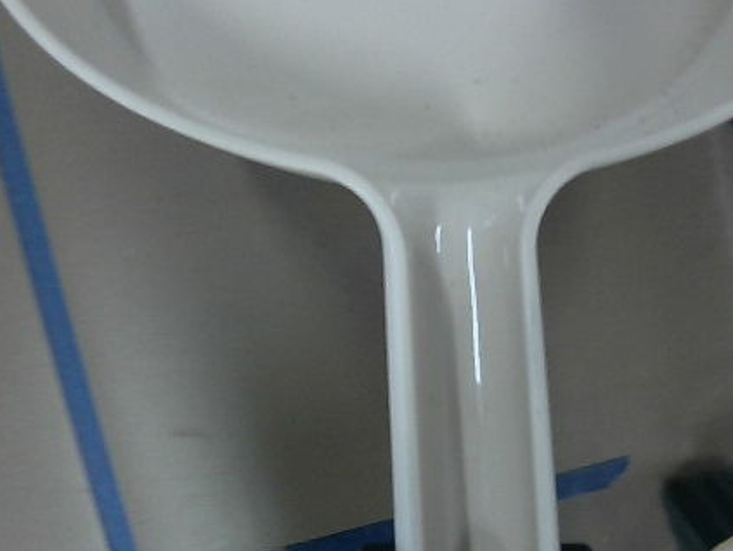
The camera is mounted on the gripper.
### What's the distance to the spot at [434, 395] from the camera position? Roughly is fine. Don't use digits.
one hundred fifty-five millimetres

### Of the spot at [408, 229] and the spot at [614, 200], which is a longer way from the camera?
the spot at [614, 200]

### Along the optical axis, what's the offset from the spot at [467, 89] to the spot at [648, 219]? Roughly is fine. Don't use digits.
sixty millimetres

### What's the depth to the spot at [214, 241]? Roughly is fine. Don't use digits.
two hundred eighty-nine millimetres

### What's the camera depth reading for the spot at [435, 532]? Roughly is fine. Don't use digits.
one hundred forty-nine millimetres

